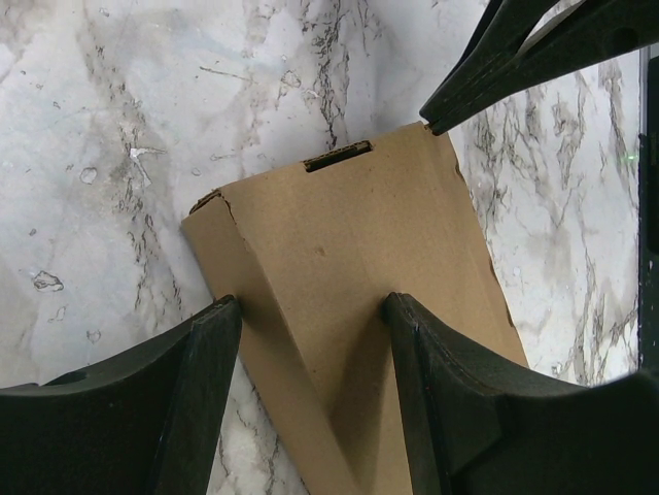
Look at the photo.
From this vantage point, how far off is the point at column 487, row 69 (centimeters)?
14.9cm

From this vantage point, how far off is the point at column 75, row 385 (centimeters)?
6.9cm

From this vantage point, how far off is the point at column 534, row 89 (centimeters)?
29.7cm

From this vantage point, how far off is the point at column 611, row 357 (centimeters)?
31.7cm

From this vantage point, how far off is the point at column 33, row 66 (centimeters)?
14.5cm

